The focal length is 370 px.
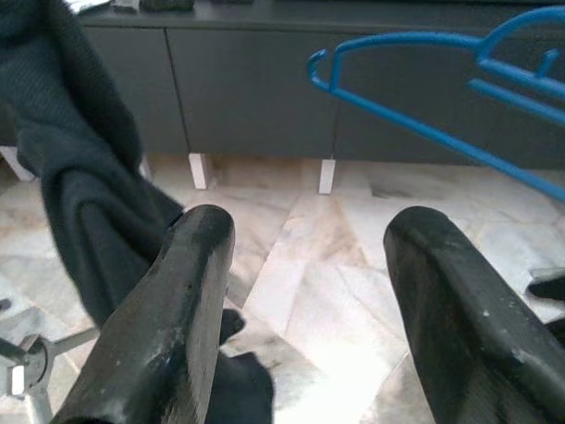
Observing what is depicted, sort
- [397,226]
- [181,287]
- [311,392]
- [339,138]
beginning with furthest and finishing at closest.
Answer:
[339,138], [311,392], [397,226], [181,287]

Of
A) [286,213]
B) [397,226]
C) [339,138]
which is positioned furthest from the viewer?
[286,213]

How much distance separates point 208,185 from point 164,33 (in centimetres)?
49.6

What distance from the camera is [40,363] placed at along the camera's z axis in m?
0.530

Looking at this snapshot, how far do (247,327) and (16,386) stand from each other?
1.494 feet

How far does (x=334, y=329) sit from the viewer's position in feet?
2.730

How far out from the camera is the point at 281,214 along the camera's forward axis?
106.7 centimetres

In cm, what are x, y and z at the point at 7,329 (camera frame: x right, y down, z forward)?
(-64.3, 27.5, 85.7)

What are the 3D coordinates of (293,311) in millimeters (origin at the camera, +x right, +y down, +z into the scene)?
(25, 233, 866)

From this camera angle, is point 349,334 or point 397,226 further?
point 349,334

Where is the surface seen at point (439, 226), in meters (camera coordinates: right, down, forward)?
(0.036, 0.003, 0.084)

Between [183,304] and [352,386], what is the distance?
2.565 ft

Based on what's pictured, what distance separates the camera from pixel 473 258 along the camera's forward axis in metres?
0.073

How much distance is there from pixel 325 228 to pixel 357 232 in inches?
3.42

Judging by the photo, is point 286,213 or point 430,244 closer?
point 430,244

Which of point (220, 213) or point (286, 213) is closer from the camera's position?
point (220, 213)

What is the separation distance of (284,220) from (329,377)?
17.30 inches

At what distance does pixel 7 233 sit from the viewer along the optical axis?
1.058 meters

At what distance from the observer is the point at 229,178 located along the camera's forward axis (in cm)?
117.4

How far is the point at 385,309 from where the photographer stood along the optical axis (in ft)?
2.825

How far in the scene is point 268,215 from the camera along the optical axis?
1.069 m

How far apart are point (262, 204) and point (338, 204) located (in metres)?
0.224

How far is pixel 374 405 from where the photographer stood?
0.720 meters
